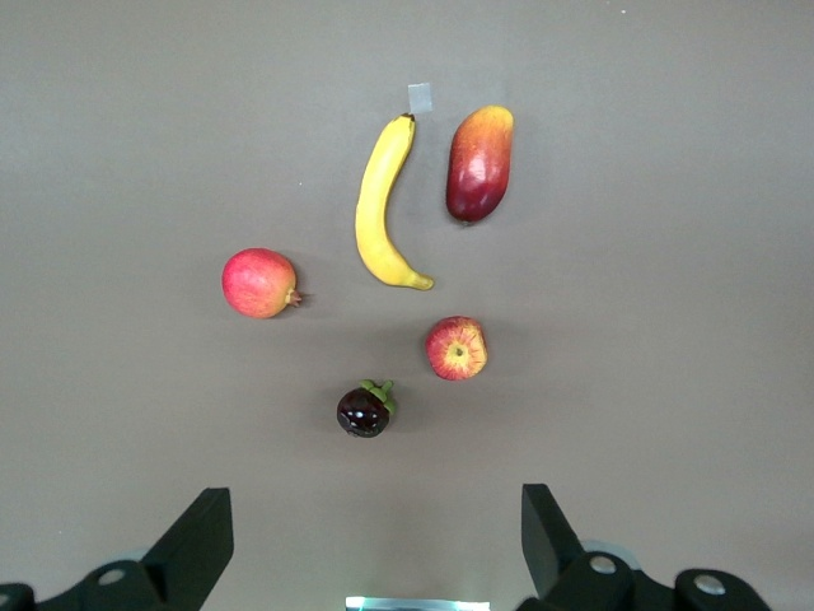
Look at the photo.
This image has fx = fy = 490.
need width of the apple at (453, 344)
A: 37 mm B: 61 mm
B
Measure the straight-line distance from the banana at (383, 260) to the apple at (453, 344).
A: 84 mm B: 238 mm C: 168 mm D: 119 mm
D
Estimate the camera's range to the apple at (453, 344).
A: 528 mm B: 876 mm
A
